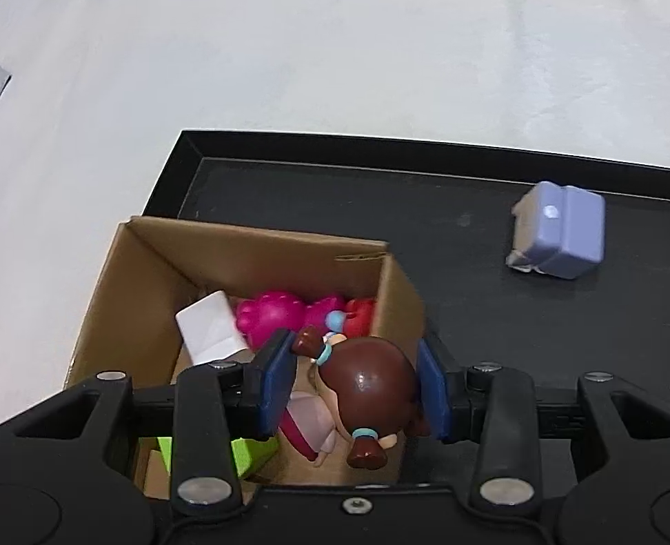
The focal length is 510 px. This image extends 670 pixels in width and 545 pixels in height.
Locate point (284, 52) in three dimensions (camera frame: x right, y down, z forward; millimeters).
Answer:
(-46, -193, 424)

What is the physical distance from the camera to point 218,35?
0.46 m

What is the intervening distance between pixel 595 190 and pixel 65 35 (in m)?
0.63

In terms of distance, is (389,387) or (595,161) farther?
(595,161)

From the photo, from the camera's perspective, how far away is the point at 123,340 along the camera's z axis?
0.28m

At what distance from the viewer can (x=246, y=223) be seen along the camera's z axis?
37.2 centimetres

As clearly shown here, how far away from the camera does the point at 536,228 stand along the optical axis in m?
0.27

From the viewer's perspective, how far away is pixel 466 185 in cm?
33.6

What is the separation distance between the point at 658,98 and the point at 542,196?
0.523 feet

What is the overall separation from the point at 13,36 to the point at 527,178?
72.5cm

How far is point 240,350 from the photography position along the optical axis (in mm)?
300

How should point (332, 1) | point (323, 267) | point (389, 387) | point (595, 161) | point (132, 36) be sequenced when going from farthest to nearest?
point (132, 36), point (332, 1), point (595, 161), point (323, 267), point (389, 387)

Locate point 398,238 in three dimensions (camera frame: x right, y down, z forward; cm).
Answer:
(4.2, -2.2, 33.7)

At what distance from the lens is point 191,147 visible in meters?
0.39

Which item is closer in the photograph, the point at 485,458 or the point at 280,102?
the point at 485,458

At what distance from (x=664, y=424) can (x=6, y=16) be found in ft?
3.00

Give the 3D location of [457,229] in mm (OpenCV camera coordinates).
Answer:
(80, -27, 328)

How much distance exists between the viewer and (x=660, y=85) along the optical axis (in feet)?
1.04

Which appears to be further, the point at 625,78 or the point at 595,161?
the point at 625,78

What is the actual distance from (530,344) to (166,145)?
331 millimetres

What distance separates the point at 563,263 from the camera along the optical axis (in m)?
0.27

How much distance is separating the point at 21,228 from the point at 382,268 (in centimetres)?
39.5

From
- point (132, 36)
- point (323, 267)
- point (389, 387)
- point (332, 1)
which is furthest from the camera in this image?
point (132, 36)
